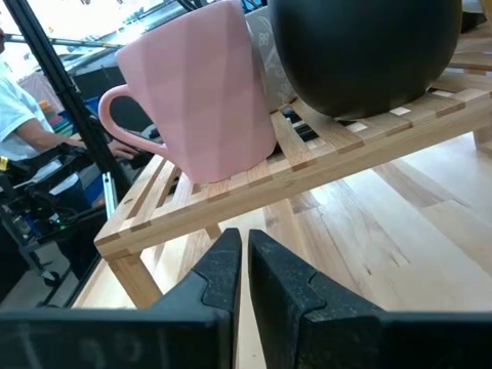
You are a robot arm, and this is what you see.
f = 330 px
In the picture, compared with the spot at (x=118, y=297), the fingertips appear higher.
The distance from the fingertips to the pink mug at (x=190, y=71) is 5.1 inches.
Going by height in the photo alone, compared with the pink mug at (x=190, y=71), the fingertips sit lower.
